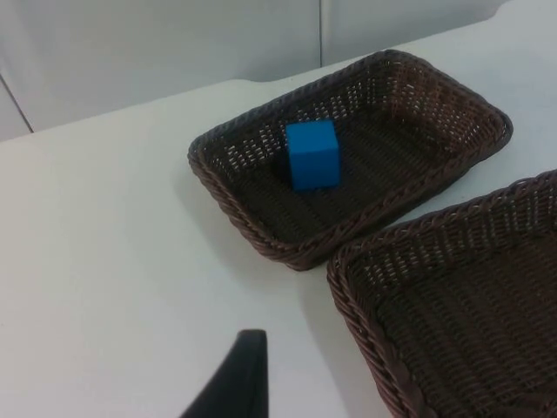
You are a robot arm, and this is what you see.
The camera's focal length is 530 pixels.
The spot at (177,176) has a depth from the camera of 61.1 centimeters.
The distance from the camera to the blue cube at (312,154) comes out to 52.2 centimeters.
The z-distance from the camera to the spot at (234,324) is 48.5 centimeters.
